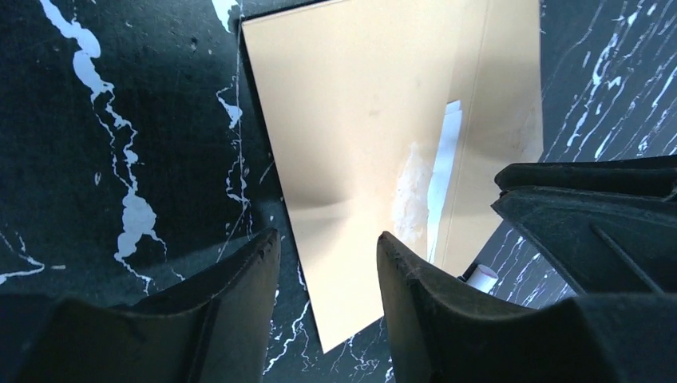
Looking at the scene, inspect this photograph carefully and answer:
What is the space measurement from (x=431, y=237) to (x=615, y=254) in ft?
0.35

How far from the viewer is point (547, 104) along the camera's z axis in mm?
221

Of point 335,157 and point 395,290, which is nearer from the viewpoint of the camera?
point 395,290

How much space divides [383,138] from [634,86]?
0.26 m

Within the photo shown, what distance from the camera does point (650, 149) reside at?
1.281 ft

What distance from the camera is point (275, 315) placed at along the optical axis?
0.20 m

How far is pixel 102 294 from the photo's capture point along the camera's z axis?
131mm

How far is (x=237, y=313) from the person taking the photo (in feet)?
0.27

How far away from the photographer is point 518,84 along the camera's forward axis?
0.19 m

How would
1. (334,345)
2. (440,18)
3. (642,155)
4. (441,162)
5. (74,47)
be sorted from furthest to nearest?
(642,155), (334,345), (441,162), (440,18), (74,47)

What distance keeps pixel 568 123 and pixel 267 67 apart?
239 mm

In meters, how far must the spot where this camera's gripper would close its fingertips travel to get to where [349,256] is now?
0.05

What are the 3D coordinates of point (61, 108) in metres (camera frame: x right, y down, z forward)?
(-0.074, -0.024, 0.093)

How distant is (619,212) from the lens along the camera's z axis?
0.13 m

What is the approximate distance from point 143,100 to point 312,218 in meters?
0.09

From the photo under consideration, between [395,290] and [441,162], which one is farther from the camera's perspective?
[441,162]

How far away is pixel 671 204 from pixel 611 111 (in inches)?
7.85

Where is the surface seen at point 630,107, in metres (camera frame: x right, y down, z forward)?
(0.257, -0.075, 0.293)

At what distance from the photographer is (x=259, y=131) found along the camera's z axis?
12.7 centimetres

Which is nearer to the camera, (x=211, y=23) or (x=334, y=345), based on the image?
(x=211, y=23)

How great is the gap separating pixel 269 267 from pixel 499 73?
0.15 meters

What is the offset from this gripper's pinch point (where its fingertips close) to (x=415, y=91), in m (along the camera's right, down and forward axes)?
(0.039, -0.063, 0.002)

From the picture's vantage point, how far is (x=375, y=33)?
0.414 ft

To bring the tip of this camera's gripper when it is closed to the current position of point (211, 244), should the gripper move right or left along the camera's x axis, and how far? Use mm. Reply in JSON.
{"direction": "left", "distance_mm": 48}

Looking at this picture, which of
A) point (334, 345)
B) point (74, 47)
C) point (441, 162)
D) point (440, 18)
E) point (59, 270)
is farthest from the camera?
point (334, 345)

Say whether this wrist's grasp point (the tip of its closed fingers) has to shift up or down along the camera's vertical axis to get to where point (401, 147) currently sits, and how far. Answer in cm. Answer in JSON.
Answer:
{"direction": "up", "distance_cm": 4.1}

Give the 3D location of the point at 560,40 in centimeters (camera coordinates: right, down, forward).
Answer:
(12.7, -8.6, 19.0)
